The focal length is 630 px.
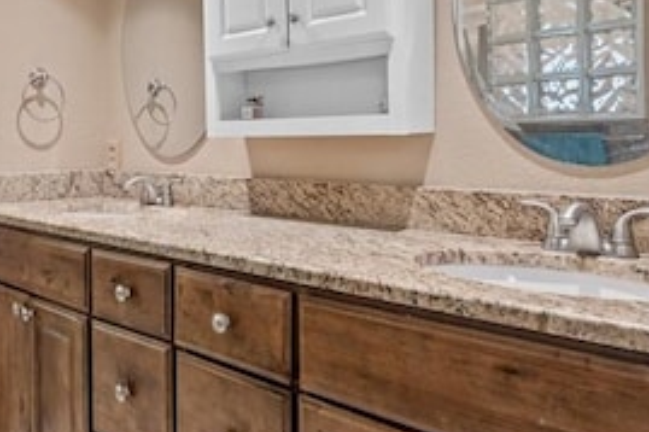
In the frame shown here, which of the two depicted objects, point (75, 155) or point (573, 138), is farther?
point (75, 155)

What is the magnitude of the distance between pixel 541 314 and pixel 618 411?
0.13 metres

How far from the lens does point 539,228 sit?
150 centimetres

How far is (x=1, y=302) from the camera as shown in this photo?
1793 millimetres

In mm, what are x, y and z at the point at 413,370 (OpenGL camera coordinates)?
(115, -223, -1052)

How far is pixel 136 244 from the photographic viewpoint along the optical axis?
4.49ft

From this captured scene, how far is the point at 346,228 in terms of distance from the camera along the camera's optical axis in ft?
5.60

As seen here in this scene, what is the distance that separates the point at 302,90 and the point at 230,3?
1.08 ft

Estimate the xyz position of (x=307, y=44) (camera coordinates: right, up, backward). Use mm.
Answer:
(-50, 441, -1628)

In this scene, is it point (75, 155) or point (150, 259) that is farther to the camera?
point (75, 155)

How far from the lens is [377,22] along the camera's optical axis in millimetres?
1521

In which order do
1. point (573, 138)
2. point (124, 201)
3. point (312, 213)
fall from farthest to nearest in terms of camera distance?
1. point (124, 201)
2. point (312, 213)
3. point (573, 138)

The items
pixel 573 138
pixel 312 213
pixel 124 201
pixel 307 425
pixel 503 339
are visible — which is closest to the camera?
pixel 503 339

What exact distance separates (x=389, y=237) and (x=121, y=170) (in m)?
1.20

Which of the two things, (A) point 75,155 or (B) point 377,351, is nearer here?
(B) point 377,351

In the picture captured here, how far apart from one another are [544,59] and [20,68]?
158 cm

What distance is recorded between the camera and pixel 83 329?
5.04 feet

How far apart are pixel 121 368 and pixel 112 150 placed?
3.63 ft

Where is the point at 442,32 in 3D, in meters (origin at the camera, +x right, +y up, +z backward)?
(0.27, 0.45, -1.61)

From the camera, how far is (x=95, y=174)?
2267 millimetres

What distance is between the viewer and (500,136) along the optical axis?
158 centimetres

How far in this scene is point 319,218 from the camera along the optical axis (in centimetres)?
183

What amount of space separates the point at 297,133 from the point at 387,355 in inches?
31.2
